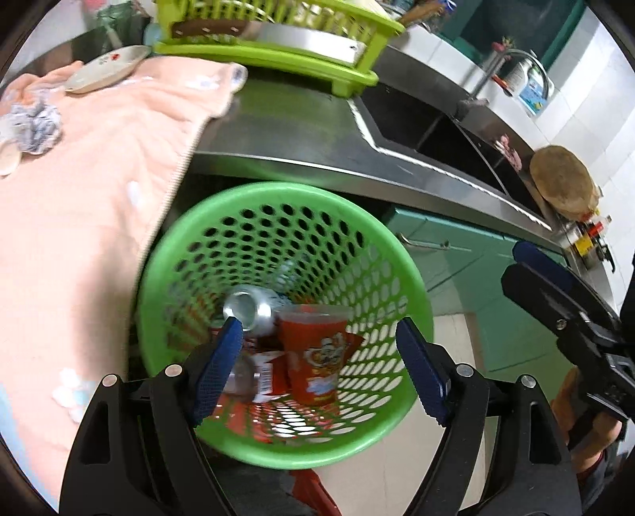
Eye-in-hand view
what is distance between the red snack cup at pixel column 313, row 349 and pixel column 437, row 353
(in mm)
177 millimeters
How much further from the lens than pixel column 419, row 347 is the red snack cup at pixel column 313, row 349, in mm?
Just about 153 millimeters.
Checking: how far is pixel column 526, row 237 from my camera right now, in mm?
Looks like 442 millimeters.
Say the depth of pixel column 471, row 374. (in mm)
66 millimeters, roughly.
